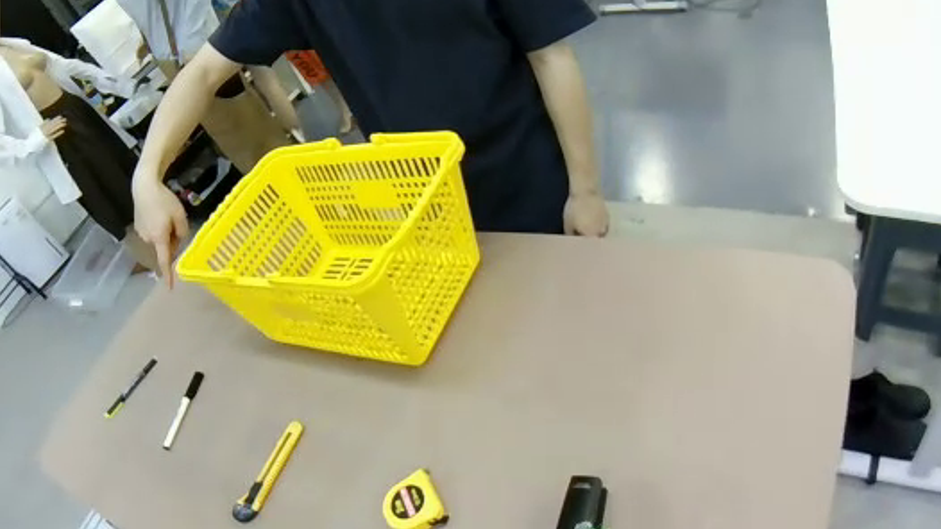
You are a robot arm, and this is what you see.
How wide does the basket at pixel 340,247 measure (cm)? 38.4 centimetres
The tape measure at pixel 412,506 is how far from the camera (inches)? 25.7 inches
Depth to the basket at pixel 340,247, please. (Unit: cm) 100.4 centimetres
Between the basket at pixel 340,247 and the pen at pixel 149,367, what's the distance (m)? 0.392 metres
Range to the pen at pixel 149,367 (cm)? 107.1 centimetres
